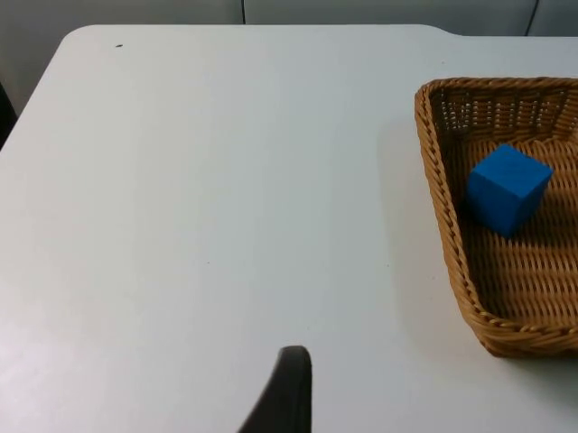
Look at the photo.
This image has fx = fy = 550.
* **distant one of the surface at column 45, row 371, the surface at column 405, row 230:** The surface at column 405, row 230
* **distant one of the surface at column 224, row 184, the basket at column 452, row 235:** The surface at column 224, row 184
* **distant one of the surface at column 498, row 84, the surface at column 400, row 36:** The surface at column 400, row 36
